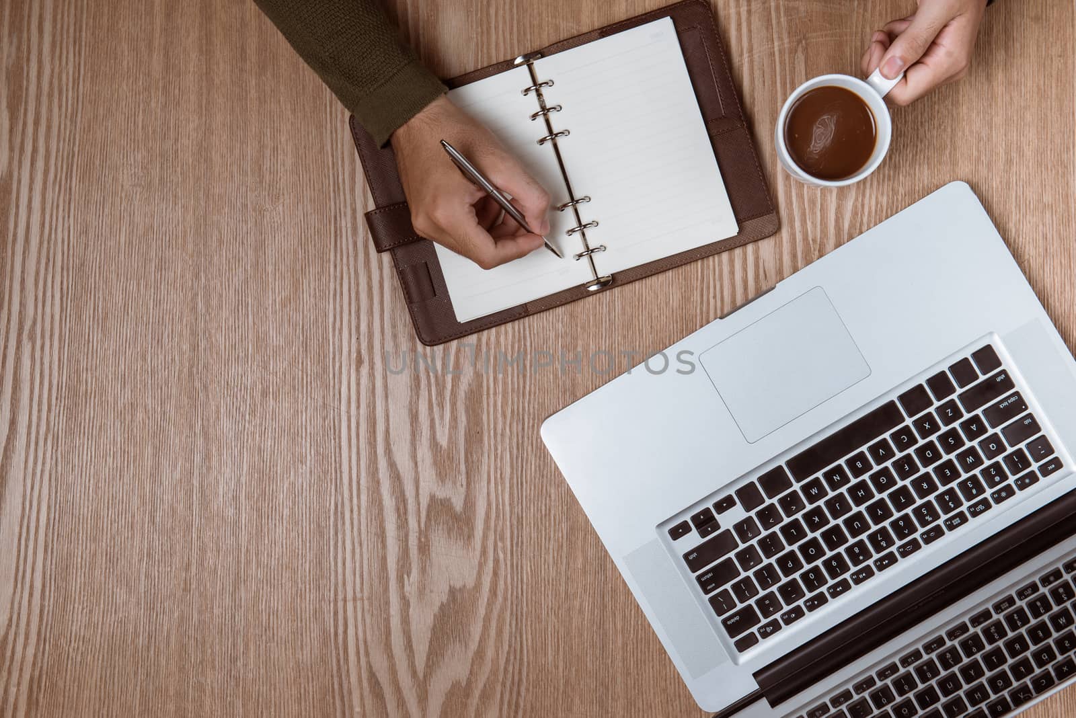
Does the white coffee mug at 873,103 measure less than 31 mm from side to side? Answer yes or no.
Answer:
no
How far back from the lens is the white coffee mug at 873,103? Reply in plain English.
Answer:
About 618 mm from the camera.
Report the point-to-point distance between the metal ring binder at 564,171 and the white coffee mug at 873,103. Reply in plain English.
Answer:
The distance is about 221 mm.
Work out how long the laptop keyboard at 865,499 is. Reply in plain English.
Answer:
Estimated 269 mm.
